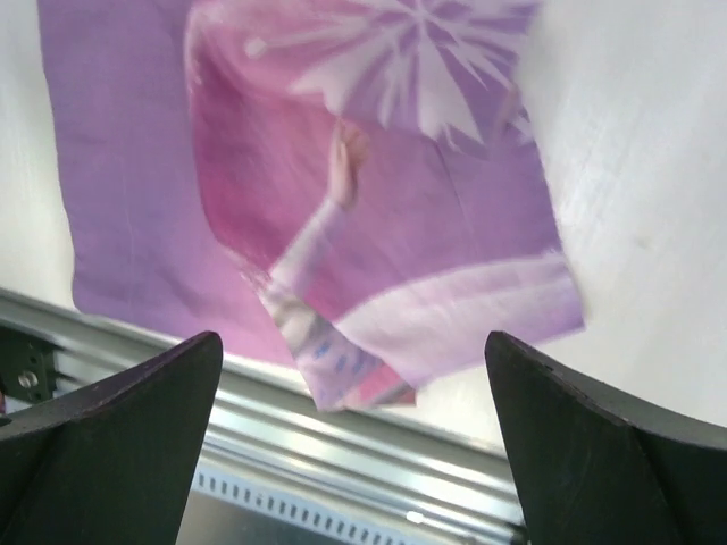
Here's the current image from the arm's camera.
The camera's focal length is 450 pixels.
pixel (550, 16) distance from viewpoint (m) ... 0.204
lens-to-placemat near (375, 217) distance (m) ... 0.265
nearer of pixel (105, 362) and pixel (607, 44) ... pixel (607, 44)
direct distance pixel (375, 33)–the placemat near (375, 217) (m) ... 0.097
